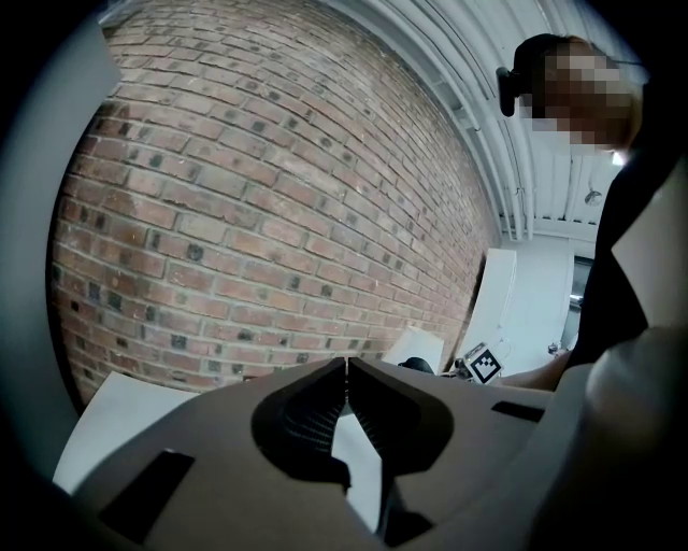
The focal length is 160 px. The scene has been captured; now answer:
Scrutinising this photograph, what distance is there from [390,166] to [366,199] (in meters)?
0.202

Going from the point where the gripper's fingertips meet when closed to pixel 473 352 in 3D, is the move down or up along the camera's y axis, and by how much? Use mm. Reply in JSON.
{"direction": "down", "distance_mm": 116}

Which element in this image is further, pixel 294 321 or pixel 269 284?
pixel 294 321

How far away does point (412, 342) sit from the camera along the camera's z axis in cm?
52.0

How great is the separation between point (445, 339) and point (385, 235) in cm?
108.4

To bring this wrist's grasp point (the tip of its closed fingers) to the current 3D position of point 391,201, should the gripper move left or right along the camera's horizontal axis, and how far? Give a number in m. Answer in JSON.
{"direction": "right", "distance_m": 0.176}

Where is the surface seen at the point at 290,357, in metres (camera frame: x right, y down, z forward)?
(-0.170, 0.263, 0.472)

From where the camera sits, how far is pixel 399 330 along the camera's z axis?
748 millimetres

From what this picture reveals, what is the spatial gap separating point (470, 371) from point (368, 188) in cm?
58.2

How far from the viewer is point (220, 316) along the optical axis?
351 mm

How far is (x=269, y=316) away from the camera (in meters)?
0.419

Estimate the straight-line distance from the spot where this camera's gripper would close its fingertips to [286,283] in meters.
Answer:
0.363

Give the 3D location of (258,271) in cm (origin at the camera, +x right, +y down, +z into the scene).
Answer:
(-21.9, -1.0, 38.7)

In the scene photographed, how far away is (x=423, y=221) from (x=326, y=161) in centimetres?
51.6

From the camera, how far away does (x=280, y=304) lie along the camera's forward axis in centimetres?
43.0

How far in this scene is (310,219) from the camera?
433 mm

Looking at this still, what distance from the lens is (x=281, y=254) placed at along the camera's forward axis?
1.344ft

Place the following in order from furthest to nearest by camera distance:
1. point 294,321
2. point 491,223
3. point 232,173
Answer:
point 491,223
point 294,321
point 232,173

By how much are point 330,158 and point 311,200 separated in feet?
0.499

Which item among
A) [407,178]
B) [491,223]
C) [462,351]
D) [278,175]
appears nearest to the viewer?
[278,175]

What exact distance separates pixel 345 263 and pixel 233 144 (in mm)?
459

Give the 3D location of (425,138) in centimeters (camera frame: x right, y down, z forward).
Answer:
(42.0, -71.2, 63.8)

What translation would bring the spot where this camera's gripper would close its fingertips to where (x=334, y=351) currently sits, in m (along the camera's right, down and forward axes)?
(-0.041, 0.224, 0.449)

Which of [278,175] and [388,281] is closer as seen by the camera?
[278,175]

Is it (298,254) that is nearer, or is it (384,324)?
(298,254)

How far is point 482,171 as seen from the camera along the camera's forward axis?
1.161m

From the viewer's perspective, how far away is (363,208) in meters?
0.519
